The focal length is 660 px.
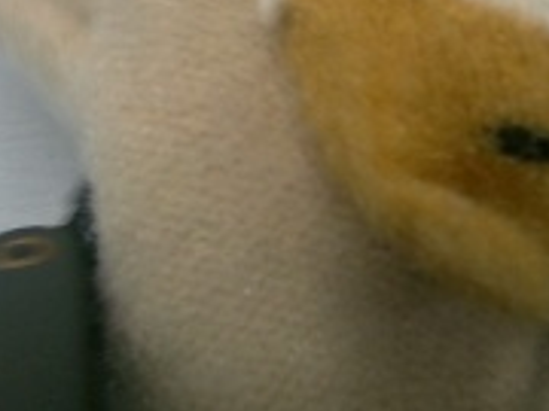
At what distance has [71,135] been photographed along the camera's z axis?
0.376ft

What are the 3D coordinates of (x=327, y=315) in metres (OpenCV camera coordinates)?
(0.006, 0.012, 0.074)

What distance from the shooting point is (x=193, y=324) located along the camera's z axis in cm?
7.6

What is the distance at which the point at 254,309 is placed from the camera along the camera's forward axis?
7.5 cm

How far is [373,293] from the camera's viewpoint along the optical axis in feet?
0.243

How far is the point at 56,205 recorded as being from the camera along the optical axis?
11.1cm

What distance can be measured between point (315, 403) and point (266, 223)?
0.021 meters

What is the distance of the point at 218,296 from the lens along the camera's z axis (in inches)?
2.97

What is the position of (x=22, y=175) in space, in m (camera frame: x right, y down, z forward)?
(-0.042, -0.005, 0.115)

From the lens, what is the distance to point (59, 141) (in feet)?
0.380

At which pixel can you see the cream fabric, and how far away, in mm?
(294, 324), 75 mm

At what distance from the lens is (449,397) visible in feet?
0.247

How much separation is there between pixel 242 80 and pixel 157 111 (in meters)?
0.010
